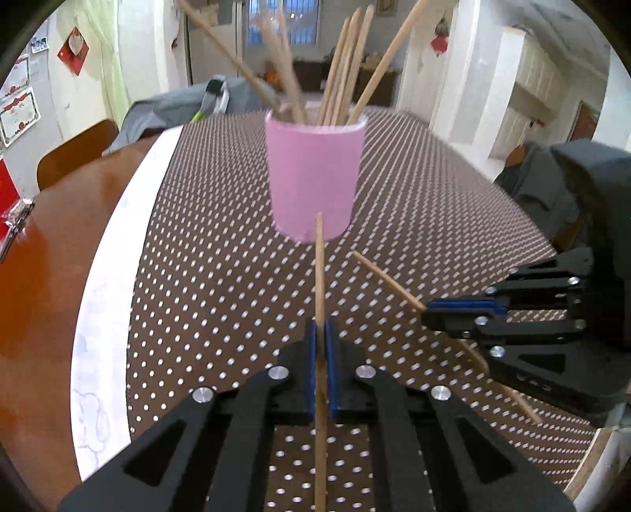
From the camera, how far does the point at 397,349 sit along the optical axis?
0.551 feet

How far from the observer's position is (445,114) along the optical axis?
2294 mm

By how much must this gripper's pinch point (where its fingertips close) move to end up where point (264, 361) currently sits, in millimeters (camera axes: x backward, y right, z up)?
(-26, -36, -34)

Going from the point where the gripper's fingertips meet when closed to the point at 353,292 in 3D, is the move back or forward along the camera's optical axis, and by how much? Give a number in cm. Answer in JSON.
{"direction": "forward", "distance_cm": 6.8}

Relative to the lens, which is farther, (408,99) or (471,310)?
(408,99)

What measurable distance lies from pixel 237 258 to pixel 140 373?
0.133 metres

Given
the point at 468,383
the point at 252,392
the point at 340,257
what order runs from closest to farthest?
the point at 252,392 → the point at 468,383 → the point at 340,257

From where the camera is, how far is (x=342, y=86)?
0.168m

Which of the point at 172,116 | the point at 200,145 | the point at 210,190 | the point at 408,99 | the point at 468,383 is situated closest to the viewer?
the point at 468,383

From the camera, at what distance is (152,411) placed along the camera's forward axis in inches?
4.67

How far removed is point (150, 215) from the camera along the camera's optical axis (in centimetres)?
24.1

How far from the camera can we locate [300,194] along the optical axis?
181 mm

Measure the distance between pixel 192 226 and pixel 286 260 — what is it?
0.374ft

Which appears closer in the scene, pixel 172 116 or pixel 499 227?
pixel 499 227

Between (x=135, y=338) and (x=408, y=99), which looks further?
(x=408, y=99)

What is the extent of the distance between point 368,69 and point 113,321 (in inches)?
153.67

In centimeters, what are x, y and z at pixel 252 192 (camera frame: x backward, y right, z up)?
(-27.4, -7.8, 8.4)

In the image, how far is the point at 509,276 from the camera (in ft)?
0.424

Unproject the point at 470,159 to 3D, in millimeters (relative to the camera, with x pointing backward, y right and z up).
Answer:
(-2182, 1743, 1178)

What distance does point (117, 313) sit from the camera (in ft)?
0.524

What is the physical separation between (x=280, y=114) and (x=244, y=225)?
11.7cm

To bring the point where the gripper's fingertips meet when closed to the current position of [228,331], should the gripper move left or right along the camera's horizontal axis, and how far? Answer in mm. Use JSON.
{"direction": "left", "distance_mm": 66}

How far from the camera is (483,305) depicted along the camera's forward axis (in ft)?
0.384

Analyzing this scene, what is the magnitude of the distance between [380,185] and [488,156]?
330.7 cm

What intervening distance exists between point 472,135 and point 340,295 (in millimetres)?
3518

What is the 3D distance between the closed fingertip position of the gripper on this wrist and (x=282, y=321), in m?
0.055

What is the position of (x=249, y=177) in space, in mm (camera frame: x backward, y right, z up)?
(-295, -89, 111)
